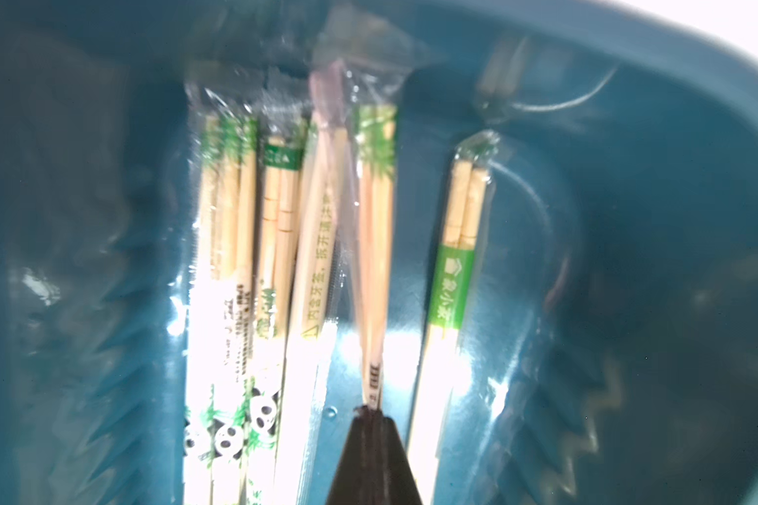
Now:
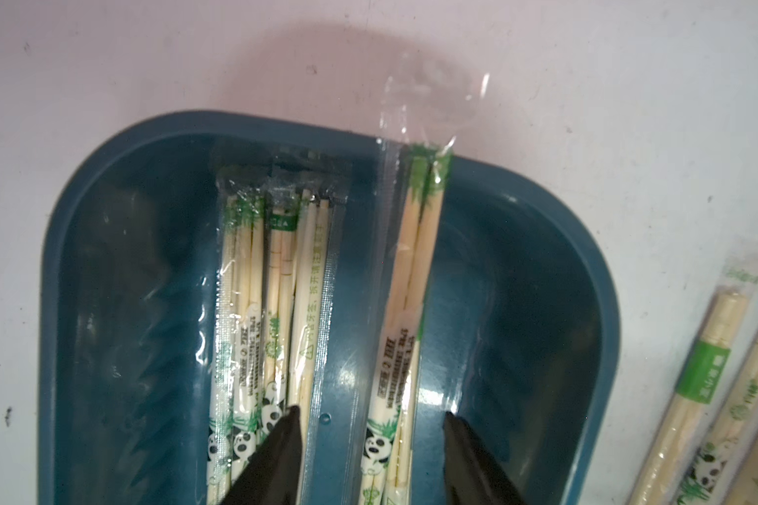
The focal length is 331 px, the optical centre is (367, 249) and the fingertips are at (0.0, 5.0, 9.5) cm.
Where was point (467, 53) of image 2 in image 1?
out of view
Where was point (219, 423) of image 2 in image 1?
[197, 413]
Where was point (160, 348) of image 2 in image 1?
[122, 316]
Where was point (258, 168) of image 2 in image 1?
[248, 72]
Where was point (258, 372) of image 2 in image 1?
[247, 355]
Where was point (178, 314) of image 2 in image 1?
[143, 274]
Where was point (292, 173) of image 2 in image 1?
[297, 82]
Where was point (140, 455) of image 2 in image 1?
[103, 442]
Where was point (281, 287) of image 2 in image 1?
[279, 247]
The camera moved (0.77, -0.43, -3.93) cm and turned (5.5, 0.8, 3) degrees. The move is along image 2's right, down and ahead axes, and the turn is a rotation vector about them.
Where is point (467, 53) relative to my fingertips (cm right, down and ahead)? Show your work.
Match in image 1: out of view, so can't triangulate
Depth by eye ≈ 13.7 cm
Right of the camera ≈ 4.1 cm
Down from the camera ≈ -7.6 cm
Offset = (right, down, depth) − fingertips = (4.1, -7.6, 13.7) − (0.0, 5.0, 9.5) = (4.1, -12.6, 4.2) cm
If I closed now, would that point be between the fingertips? no
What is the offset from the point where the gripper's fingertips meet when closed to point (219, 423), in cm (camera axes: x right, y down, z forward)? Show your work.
Match in image 1: (197, 413)
Lens distortion: small
With the camera's turn undone = (197, 413) rotated by (-5.5, -0.8, -3) degrees = (192, 466)
Disparity in y = 466 − 423 = 43 px
Pixels from centre = 466 − 249 = 217 px
Depth = (focal length × move down − pixels from centre × move ahead) / disparity = (331 × (-0.43) − 217 × (-3.93)) / 43 = (-142.33 − (-852.81)) / 43 = 710.48 / 43 = 16.5 cm
Right of the camera ≈ -7.4 cm
Down from the camera ≈ 8.1 cm
Offset = (right, down, depth) − fingertips = (-7.4, 8.1, 16.5) − (0.0, 5.0, 9.5) = (-7.4, 3.1, 7.0) cm
If I closed now, would that point be between the fingertips? no
